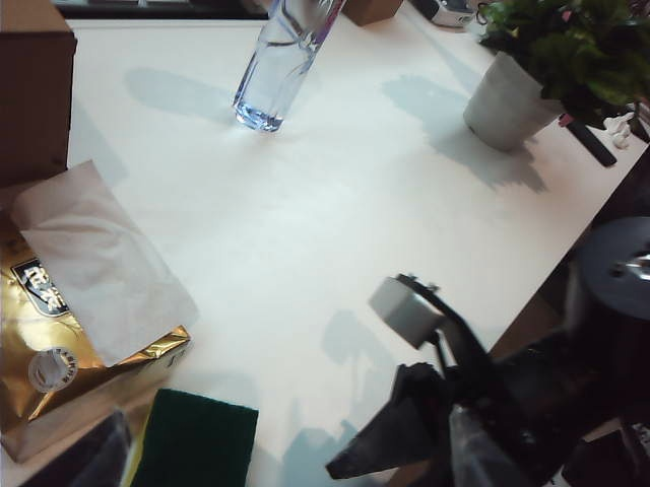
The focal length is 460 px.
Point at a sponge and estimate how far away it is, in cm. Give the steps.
Position in the image: (197, 445)
Opposite edges: (144, 436), (249, 459)
Size in the image = √((249 - 144)² + (459 - 436)²) = 107 px
Physical size ≈ 6.6 cm
Depth = focal length · physical size / size in the image = 460 · 6.6 / 107 = 28.4 cm
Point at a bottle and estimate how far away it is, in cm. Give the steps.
Position in the image: (289, 41)
Opposite edges: (257, 43), (308, 69)
Size in the image = √((308 - 257)² + (69 - 43)²) = 57 px
Physical size ≈ 5.8 cm
Depth = focal length · physical size / size in the image = 460 · 5.8 / 57 = 46.8 cm
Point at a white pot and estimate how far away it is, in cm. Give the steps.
Position in the image: (506, 111)
Opposite edges: (479, 136), (533, 79)
Size in the image = √((533 - 479)² + (136 - 79)²) = 79 px
Physical size ≈ 13.1 cm
Depth = focal length · physical size / size in the image = 460 · 13.1 / 79 = 76.3 cm
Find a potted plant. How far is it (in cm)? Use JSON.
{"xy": [572, 56], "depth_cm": 63.2}
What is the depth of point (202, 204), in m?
0.438
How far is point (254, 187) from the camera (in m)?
0.483
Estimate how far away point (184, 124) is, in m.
0.489
